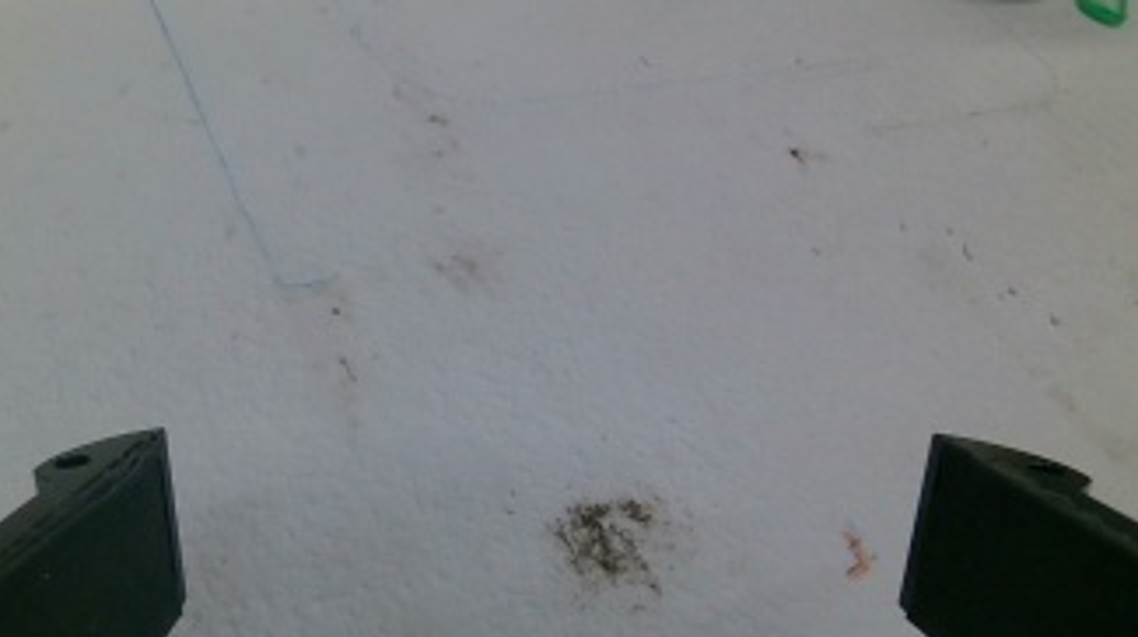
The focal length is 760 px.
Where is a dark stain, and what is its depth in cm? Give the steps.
Position in the image: (604, 530)
Endpoints: (603, 503), (607, 587)
Size in pixels = √((607 − 603)² + (587 − 503)²) = 84 px
Physical size ≈ 1.7 cm
Depth = focal length × physical size / size in pixels = 760 × 1.7 / 84 = 15.4 cm
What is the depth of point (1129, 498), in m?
0.187
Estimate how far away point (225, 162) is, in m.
0.186
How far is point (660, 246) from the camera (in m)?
0.201
